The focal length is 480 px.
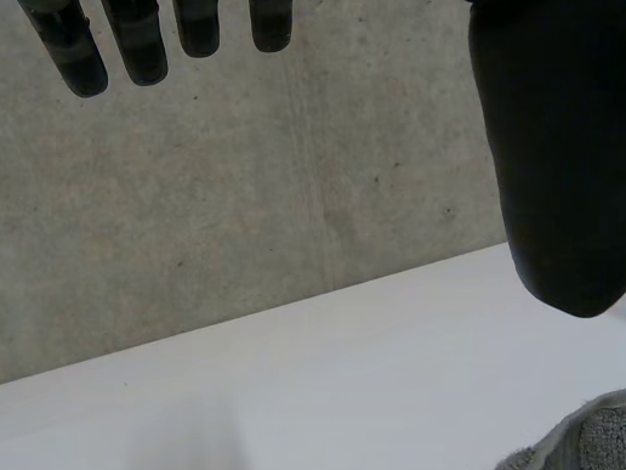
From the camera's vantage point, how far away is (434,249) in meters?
0.77

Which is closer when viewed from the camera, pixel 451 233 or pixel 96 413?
pixel 96 413

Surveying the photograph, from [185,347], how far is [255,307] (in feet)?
0.39

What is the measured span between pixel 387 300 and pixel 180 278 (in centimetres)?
29.2

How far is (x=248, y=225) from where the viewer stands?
67.3cm

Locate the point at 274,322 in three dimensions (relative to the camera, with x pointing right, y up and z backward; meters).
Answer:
(-0.054, -0.121, -0.666)

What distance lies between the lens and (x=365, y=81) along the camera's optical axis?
67.8 cm

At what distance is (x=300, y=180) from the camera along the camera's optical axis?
0.68 m

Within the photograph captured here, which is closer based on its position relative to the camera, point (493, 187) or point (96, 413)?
point (96, 413)

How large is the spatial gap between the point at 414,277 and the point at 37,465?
531mm

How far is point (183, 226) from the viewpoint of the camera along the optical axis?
64.7 cm

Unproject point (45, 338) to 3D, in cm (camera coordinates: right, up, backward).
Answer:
(-36.0, -13.9, -62.5)

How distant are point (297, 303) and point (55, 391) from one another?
0.34 metres

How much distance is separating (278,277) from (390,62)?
0.35m

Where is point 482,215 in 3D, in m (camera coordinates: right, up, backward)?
(0.273, 0.032, -0.781)

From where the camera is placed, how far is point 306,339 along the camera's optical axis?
61.2 cm

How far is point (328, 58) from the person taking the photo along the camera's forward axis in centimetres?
65.5

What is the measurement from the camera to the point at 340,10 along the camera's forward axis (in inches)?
25.43

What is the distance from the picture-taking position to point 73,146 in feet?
1.92

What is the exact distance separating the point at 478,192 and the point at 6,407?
724 millimetres
